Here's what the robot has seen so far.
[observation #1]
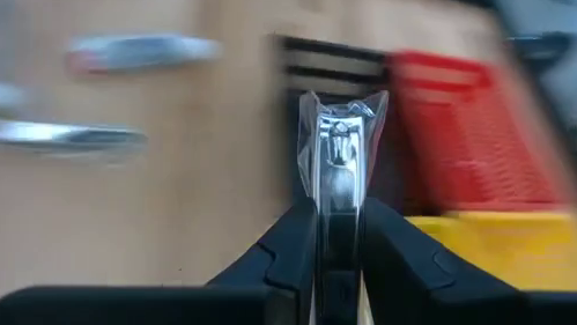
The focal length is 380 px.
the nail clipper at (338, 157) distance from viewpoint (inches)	4
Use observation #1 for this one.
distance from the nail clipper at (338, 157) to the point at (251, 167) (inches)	7
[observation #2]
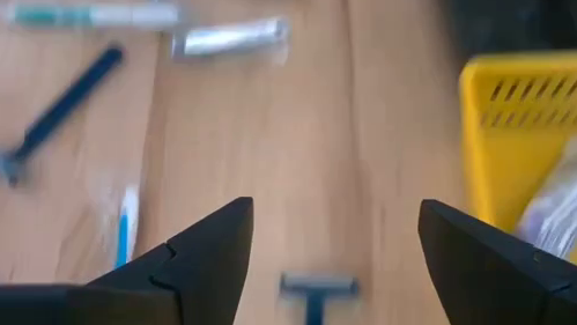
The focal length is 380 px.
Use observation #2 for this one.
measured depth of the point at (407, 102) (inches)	9
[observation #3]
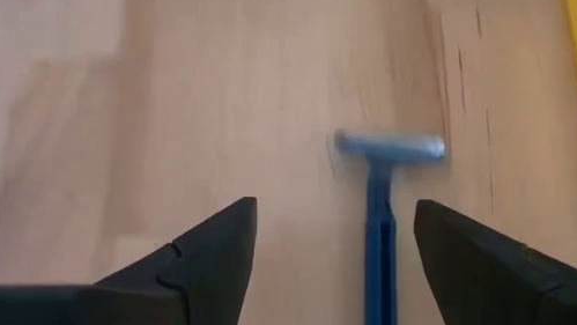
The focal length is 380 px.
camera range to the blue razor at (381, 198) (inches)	6
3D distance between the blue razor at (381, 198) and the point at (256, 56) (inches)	3
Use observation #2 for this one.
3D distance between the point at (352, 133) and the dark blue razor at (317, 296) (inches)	4
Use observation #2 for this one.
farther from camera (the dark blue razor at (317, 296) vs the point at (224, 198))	point at (224, 198)
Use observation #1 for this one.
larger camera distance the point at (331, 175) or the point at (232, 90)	point at (232, 90)
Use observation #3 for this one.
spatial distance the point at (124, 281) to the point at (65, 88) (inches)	5
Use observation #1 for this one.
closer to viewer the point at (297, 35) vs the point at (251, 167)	point at (251, 167)
